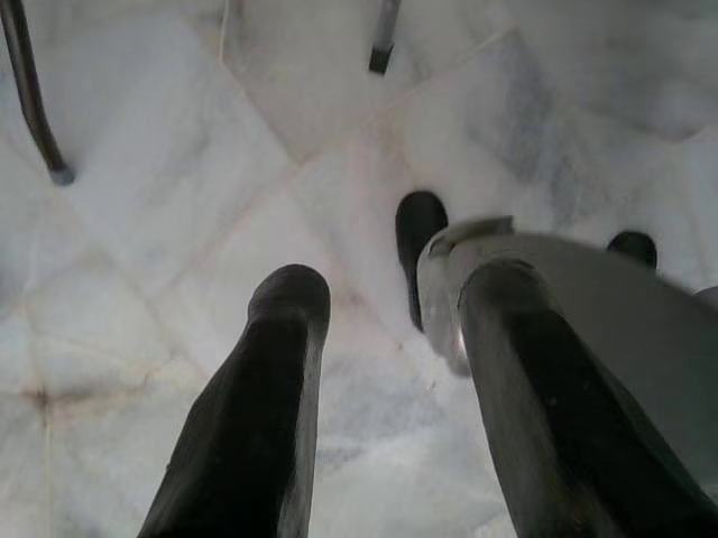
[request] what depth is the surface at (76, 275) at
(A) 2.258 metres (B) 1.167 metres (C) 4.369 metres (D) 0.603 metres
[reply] (D) 0.603 metres
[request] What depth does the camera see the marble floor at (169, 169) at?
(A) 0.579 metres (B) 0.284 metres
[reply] (A) 0.579 metres
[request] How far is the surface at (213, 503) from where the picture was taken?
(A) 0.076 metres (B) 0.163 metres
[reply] (A) 0.076 metres
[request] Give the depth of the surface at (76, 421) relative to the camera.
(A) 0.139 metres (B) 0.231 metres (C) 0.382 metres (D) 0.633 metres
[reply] (D) 0.633 metres
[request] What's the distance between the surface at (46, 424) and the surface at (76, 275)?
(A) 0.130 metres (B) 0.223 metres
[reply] (B) 0.223 metres
